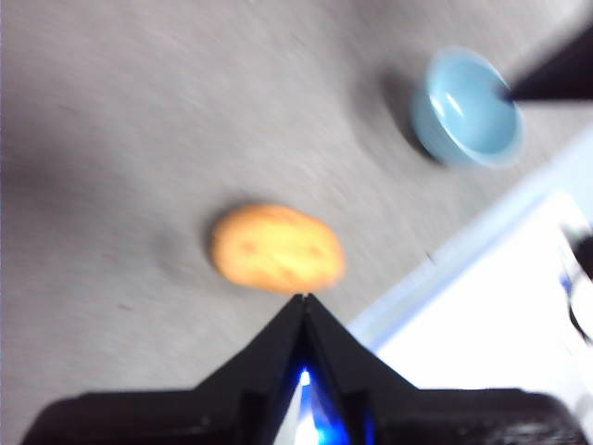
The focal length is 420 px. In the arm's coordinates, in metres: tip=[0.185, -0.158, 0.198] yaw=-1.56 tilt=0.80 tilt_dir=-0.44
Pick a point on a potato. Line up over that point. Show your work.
Potato: pixel (274, 247)
Going straight down, the gripper lands at: (193, 354)
Error right in the image ≈ 0.042 m
Error up in the image ≈ 0.069 m
Image right, in the arm's axes = (cos(yaw), sin(yaw)) = (cos(-1.56), sin(-1.56)) = (0.011, -1.000)
Image up, in the arm's axes = (-sin(yaw), cos(yaw)) = (1.000, 0.011)
Move = error right × image right + error up × image up = 0.042 × (0.011, -1.000) + 0.069 × (1.000, 0.011) = (0.069, -0.041) m
New position = tip + move = (0.185, -0.158) + (0.069, -0.041) = (0.254, -0.199) m
Distance to move = √(0.069² + (-0.041)²) = 0.080 m
Lined up before the move (within 0.02 m)? 0.080 ≥ 0.02, so no
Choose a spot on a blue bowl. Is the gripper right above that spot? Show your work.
Blue bowl: pixel (464, 122)
Going straight down, the gripper lands at: (193, 354)
Error right in the image ≈ 0.273 m
Error up in the image ≈ 0.246 m
Image right, in the arm's axes = (cos(yaw), sin(yaw)) = (cos(-1.56), sin(-1.56)) = (0.011, -1.000)
Image up, in the arm's axes = (-sin(yaw), cos(yaw)) = (1.000, 0.011)
Move = error right × image right + error up × image up = 0.273 × (0.011, -1.000) + 0.246 × (1.000, 0.011) = (0.249, -0.270) m
New position = tip + move = (0.185, -0.158) + (0.249, -0.270) = (0.434, -0.428) m
Distance to move = √(0.249² + (-0.270)²) = 0.367 m
Lined up (within 0.02 m)? 0.367 ≥ 0.02, so no
